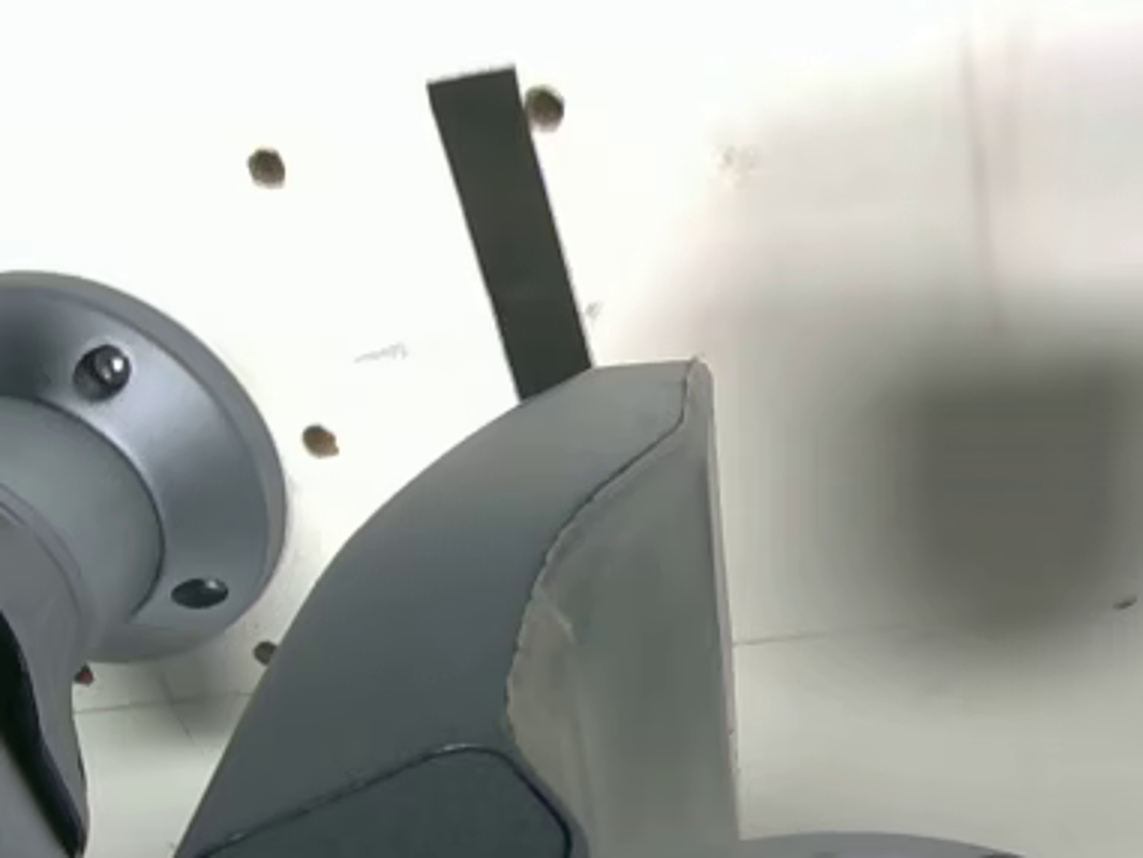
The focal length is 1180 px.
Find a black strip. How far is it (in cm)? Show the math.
Position in the image: (475, 106)
Endpoints: (476, 241), (554, 219)
Size in the image = sqrt((554 - 476)**2 + (241 - 219)**2) = 81 px
Physical size ~ 1.8 cm
Distance from the camera = focal length * physical size / size in the image = 1180 * 1.8 / 81 = 26.2 cm
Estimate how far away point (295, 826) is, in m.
0.071
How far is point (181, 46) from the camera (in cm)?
24.7
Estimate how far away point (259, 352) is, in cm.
27.8
